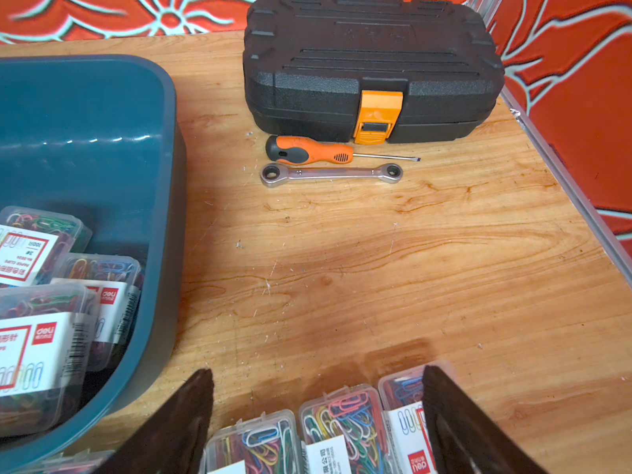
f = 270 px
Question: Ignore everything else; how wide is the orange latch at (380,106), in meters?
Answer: 0.04 m.

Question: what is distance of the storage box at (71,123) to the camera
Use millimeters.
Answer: 236 mm.

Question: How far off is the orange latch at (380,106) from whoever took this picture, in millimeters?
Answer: 234 mm.

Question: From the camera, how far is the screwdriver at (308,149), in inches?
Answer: 10 in.

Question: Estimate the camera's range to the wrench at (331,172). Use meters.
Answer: 0.26 m.

